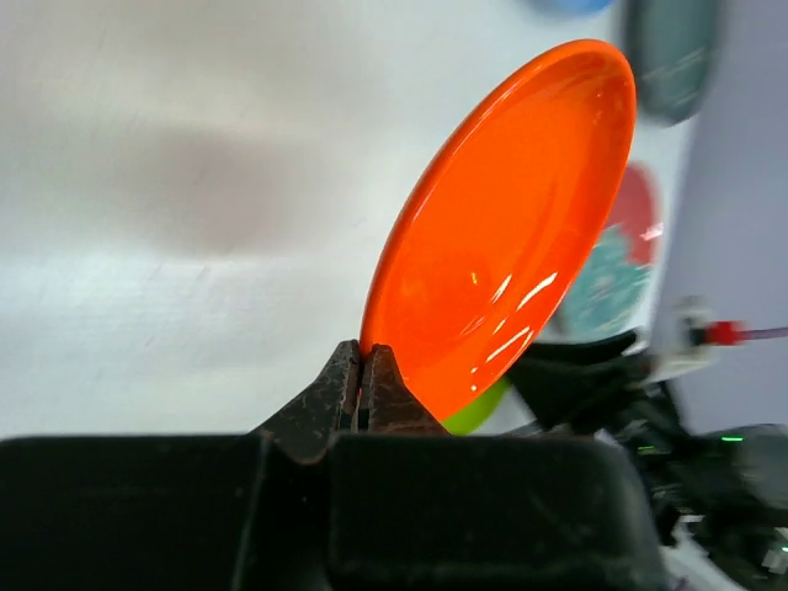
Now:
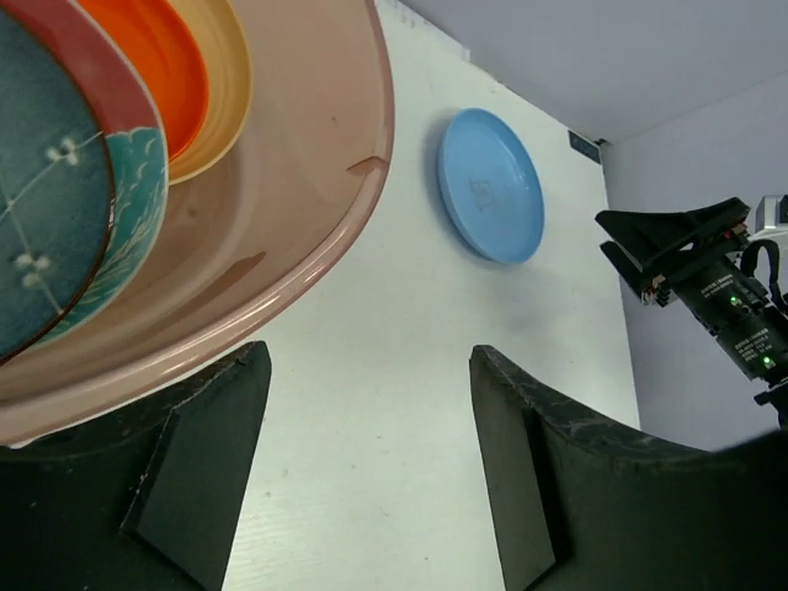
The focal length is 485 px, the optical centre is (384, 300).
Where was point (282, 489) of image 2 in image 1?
[214, 275]
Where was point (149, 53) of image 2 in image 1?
out of view
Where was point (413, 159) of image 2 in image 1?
out of view
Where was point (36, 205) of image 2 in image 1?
out of view
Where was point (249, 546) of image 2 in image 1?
[169, 335]
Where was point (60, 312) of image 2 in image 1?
out of view
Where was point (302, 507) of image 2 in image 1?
[240, 299]
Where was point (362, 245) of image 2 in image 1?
out of view
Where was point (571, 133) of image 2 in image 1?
out of view
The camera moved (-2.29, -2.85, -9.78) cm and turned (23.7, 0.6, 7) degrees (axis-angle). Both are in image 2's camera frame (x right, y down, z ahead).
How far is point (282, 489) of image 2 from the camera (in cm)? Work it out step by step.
Match in image 1: (214, 275)
Lens distortion: small
Without the rotation = (214, 275) rotated by (-23.7, -0.6, -7) degrees = (206, 508)
Shift in x = 206 − 282 = -76 px
Pixels from centre = 206 − 384 = -178 px
Depth = (focal length × move right − pixels from centre × move ahead) ÷ shift = (485 × (-2.29) − (-178) × (-9.78)) ÷ (-76) = (-1110.65 − 1740.84) ÷ (-76) = -2851.49 ÷ (-76) = 37.5 cm
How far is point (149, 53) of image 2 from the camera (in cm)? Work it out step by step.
Match in image 1: out of view, so can't triangulate
Estimated depth ≈ 34.4 cm
